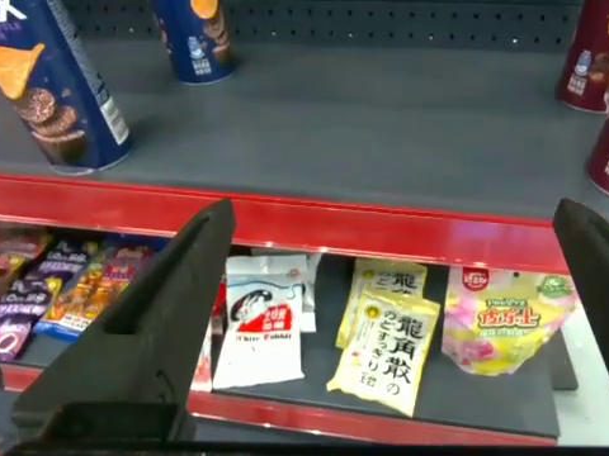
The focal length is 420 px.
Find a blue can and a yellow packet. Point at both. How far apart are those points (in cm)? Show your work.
Blue can: pixel (22, 32), depth ≈ 24.6 cm
Yellow packet: pixel (379, 367), depth ≈ 64.5 cm
Offset across the image ≈ 40.0 cm
Depth offset = 64.5 − 24.6 = 39.9 cm
Total distance = √(offset across the image² + depth offset²) = √(40.0² + 39.9²) = 56.5 cm
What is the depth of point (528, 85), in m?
0.442
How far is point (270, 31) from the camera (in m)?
0.530
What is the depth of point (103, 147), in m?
0.315
